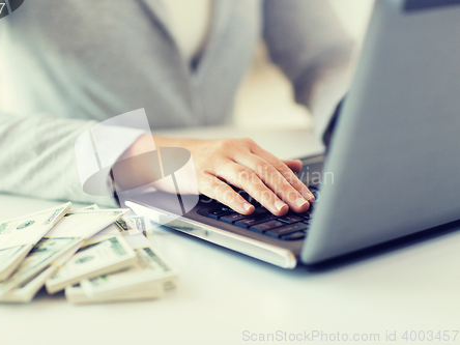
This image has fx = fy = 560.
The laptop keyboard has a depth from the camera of 54.0 centimeters.
